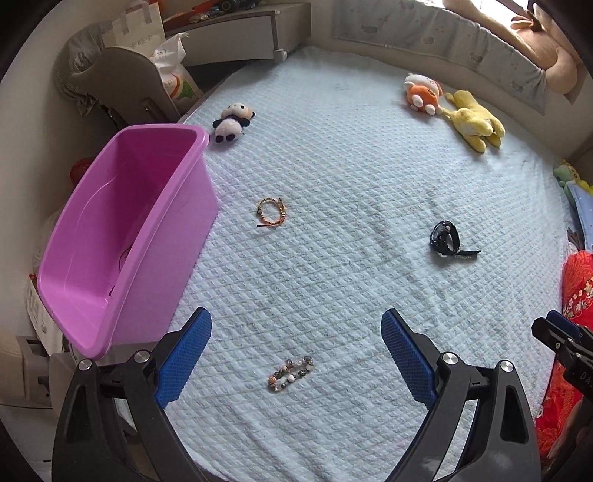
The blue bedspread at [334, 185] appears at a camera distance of 45.0 cm.
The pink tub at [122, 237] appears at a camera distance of 40.1 cm.
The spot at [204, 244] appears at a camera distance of 41.0 cm.
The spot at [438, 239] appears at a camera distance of 37.3 cm.
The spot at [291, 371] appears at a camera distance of 32.3 cm.
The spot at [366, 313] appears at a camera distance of 35.6 cm.
